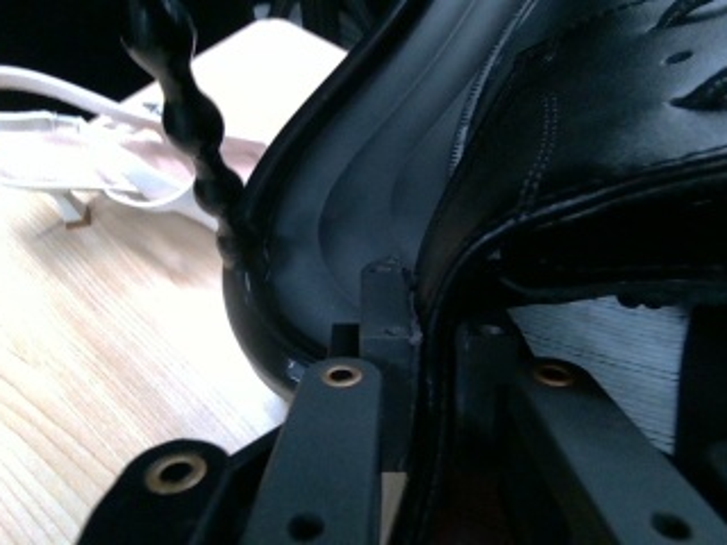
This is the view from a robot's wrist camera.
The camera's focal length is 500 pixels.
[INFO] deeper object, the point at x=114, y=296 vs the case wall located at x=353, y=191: The point at x=114, y=296.
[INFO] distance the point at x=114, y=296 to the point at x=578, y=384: 306 millimetres.
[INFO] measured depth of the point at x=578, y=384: 71 millimetres.
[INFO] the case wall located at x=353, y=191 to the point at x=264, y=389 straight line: 136 millimetres.
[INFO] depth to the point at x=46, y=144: 290 millimetres.
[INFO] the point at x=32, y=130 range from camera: 266 millimetres.
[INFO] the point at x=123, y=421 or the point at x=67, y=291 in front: The point at x=123, y=421.
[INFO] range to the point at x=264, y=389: 279 millimetres.
